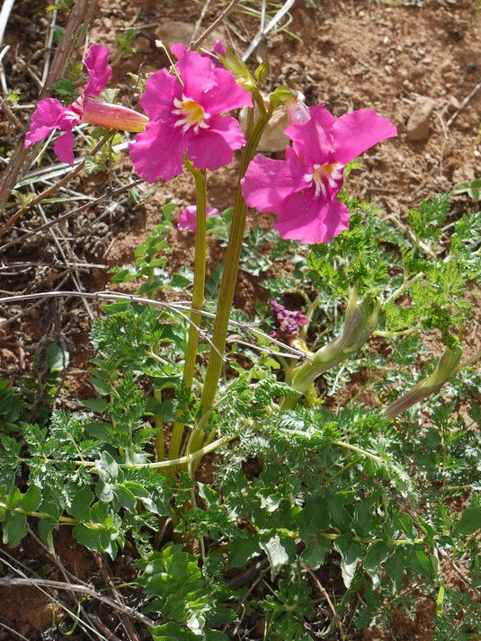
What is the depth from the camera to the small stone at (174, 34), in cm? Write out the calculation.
Opposite edges: (155, 34), (194, 29)
Real size across the line of sight ≈ 14.8 cm
Size in pixels = √((194 - 155)² + (34 - 29)²) = 39 px
Focal length ≈ 810 px
Distance = focal length × real size / size in pixels = 810 × 14.8 / 39 = 307.4 cm
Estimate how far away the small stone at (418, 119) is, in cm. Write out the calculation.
Opposite edges: (425, 96), (415, 142)
Real size across the line of sight ≈ 17.8 cm
Size in pixels = √((425 - 415)² + (142 - 96)²) = 47 px
Distance = focal length × real size / size in pixels = 810 × 17.8 / 47 = 306.8 cm
